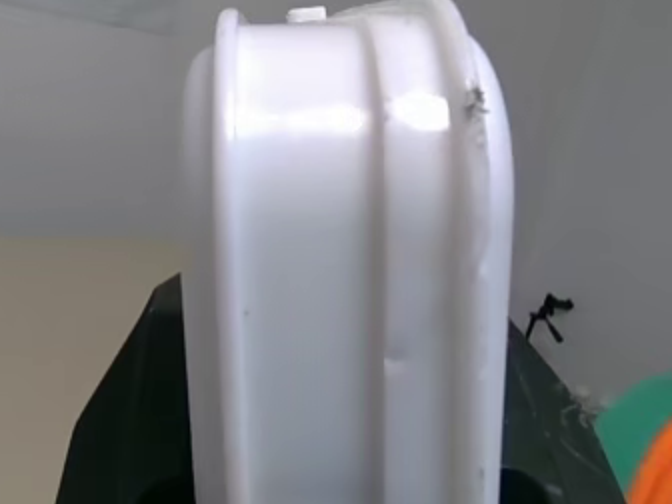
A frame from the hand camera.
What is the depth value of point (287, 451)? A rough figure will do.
About 0.07 m from the camera.
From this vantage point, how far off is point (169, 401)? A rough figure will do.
0.08 m or so.
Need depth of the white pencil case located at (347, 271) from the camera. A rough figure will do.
About 0.07 m from the camera.
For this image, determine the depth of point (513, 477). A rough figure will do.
Somewhere near 0.08 m.
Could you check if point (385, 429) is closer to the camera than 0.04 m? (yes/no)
No.
